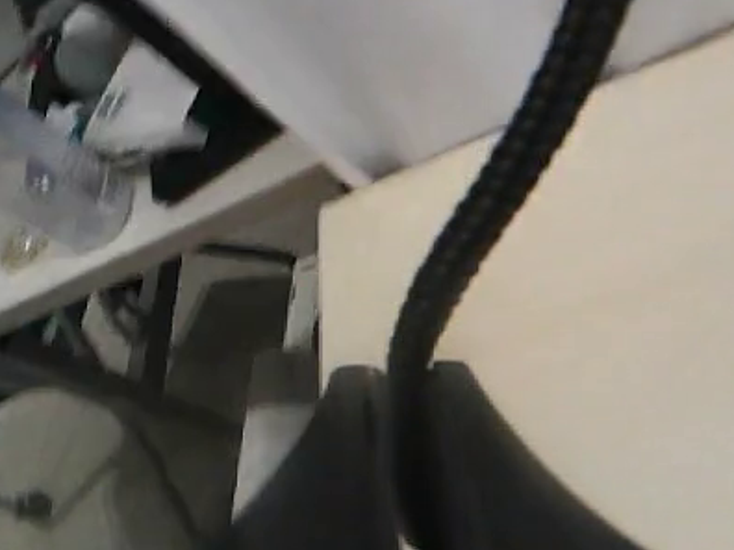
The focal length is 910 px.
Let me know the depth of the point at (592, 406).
Roughly 40.7 centimetres
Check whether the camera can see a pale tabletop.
Yes
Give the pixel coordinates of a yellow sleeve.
Not in view
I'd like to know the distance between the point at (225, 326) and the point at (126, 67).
Roughly 123.2 centimetres
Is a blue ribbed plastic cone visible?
No
